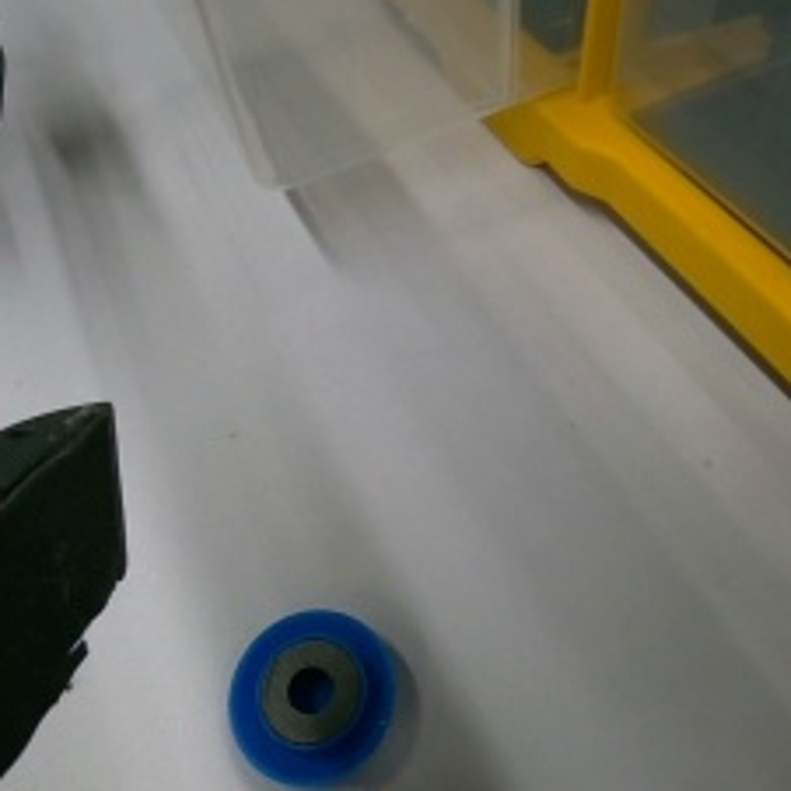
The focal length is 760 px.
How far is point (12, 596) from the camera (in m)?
0.07
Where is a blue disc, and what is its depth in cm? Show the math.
Position in the image: (316, 673)
Edge pixels: (240, 661), (384, 733)
Size in pixels = √((384 − 240)² + (733 − 661)²) = 161 px
True size ≈ 2.9 cm
Depth = focal length × true size ÷ size in pixels = 760 × 2.9 ÷ 161 = 13.7 cm
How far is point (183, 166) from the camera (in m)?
0.24
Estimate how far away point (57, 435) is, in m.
0.08
